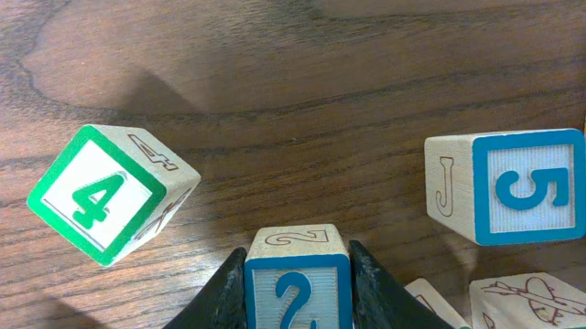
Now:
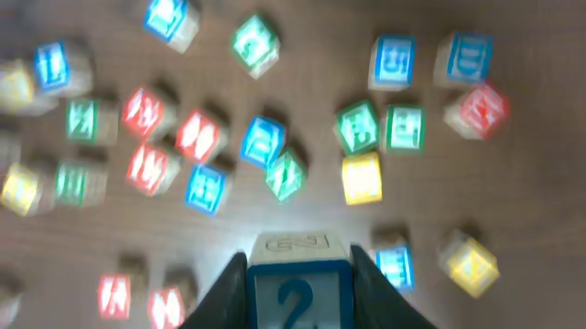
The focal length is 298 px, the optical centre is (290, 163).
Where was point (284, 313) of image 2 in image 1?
moved
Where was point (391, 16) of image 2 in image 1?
[452, 42]
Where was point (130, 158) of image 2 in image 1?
out of view
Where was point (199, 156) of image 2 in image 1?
out of view
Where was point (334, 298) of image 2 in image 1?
moved
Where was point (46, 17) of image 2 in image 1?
out of view
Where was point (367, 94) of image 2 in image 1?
[427, 234]
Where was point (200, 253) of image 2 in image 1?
out of view
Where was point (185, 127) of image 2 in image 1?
out of view
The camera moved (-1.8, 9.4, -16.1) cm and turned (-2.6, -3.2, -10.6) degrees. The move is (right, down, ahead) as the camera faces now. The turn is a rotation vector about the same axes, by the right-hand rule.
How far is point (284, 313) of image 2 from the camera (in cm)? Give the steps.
In image 1: it moved, so can't triangulate
Depth by eye ≈ 7.9 cm
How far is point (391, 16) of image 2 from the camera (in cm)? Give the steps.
In image 1: (452, 42)
Lens distortion: small
Corrected for the turn = (452, 42) rotated by (2.6, 3.2, 10.6) degrees = (500, 57)
Parallax in x = 500 - 391 = 109 px
Pixels from centre = 500 - 290 = 210 px
Depth = (focal length · move right - pixels from centre · move ahead) / parallax = (298 · (-1.8) - 210 · (-16.1)) / 109 = (-536.4 - (-3381)) / 109 = 2844.6 / 109 = 26.1 cm
